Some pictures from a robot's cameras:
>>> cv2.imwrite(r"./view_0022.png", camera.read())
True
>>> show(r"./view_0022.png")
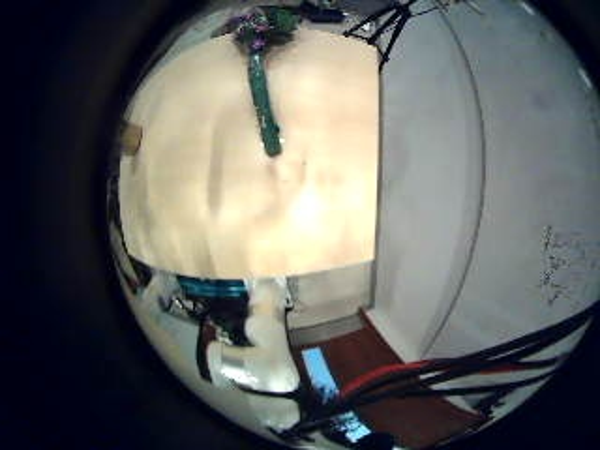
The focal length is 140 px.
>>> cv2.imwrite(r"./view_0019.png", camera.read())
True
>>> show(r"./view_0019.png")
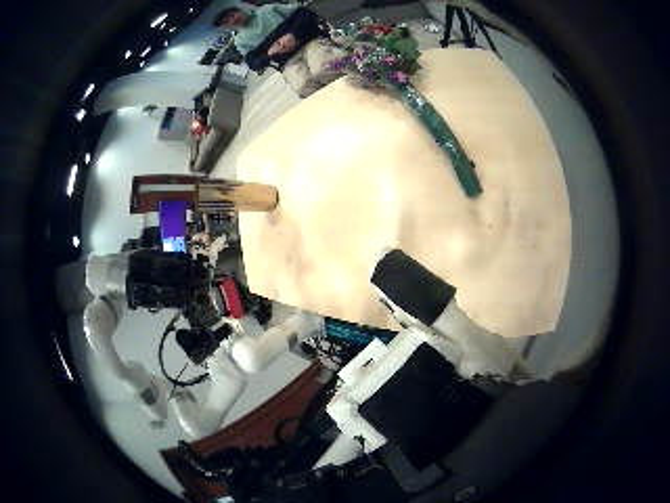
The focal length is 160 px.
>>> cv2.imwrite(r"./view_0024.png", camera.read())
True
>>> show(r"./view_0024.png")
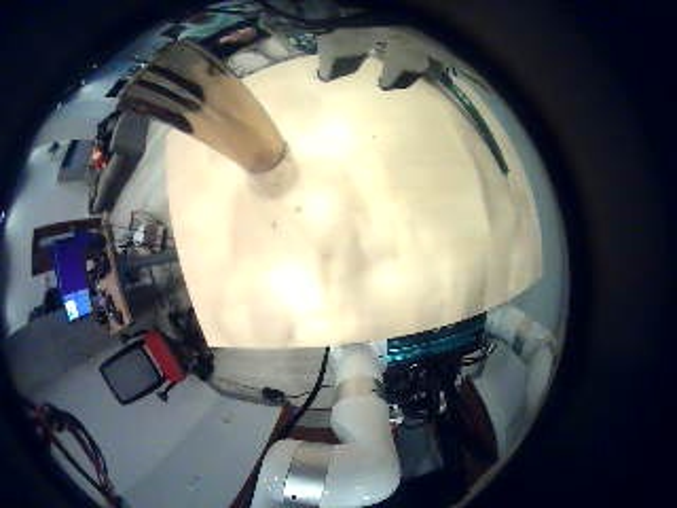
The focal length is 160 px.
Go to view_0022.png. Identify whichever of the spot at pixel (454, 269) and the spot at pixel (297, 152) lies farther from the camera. the spot at pixel (454, 269)
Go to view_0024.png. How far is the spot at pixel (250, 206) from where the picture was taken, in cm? 30.9 centimetres
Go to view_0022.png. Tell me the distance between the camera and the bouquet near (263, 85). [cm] 20.8 centimetres
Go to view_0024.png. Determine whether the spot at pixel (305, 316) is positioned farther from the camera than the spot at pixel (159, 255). nope
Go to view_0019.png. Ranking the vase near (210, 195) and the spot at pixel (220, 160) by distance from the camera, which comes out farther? the spot at pixel (220, 160)
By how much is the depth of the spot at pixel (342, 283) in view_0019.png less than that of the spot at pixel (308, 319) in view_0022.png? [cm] 68.4 centimetres
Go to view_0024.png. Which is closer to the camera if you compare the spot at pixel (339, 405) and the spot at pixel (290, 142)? the spot at pixel (339, 405)
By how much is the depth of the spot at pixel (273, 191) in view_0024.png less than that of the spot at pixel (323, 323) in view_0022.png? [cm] 96.3 centimetres
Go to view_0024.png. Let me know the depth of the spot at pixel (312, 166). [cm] 25.2 centimetres
